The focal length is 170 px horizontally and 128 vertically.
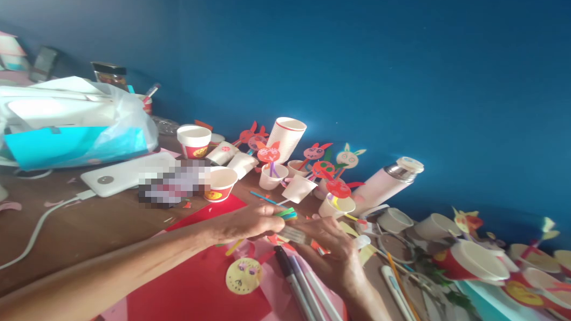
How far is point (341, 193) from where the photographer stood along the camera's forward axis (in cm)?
36.6

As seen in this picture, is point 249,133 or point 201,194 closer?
point 201,194

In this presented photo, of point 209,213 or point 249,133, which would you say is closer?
point 209,213

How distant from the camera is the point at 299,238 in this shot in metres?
0.23

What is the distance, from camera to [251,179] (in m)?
0.46

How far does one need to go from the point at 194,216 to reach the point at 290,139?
11.39 inches

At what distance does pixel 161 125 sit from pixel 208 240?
1.559 ft

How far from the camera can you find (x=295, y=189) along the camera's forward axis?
41.0 cm

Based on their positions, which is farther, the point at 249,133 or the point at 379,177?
the point at 249,133

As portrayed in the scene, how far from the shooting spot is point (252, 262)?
11.84 inches

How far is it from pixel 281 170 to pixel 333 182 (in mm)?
141

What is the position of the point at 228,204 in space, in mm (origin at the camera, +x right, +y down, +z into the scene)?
(-126, 129, 387)

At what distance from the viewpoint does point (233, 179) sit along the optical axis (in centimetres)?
36.7

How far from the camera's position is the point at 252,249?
0.32 m

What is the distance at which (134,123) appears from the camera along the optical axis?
367 mm

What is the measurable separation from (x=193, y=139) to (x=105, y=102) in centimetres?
19.0

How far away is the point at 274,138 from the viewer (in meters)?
0.40

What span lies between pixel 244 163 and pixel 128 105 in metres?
0.29

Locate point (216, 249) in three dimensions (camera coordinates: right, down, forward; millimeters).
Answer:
(-116, 198, 303)

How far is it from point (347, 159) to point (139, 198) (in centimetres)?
45.4

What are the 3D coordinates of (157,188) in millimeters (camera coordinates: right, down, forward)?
(-249, 71, 338)
